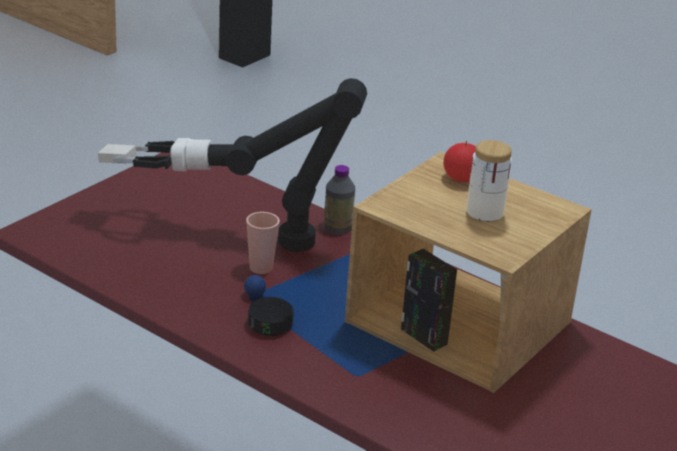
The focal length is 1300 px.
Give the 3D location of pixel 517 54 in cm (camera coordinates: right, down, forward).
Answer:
(77.4, -73.7, 562.2)

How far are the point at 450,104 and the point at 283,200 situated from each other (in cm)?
261.6

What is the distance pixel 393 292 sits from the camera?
8.388 ft

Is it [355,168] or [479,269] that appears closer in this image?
[479,269]

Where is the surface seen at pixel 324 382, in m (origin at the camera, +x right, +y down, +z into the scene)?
(-0.026, 0.278, 2.312)

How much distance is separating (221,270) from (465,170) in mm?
542

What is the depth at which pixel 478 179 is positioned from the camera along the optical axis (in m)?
2.287

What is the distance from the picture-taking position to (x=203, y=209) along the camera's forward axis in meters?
2.803

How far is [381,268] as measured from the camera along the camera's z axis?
8.211 feet

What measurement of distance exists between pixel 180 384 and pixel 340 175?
3.537 ft

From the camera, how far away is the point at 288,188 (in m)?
2.626

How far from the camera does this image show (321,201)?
14.507 ft

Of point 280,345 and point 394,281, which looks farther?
point 394,281

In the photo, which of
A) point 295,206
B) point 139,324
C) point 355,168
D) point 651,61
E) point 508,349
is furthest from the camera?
point 651,61

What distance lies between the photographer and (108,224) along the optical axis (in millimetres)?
2726

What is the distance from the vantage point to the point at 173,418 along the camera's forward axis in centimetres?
339.8

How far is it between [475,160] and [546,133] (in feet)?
9.067
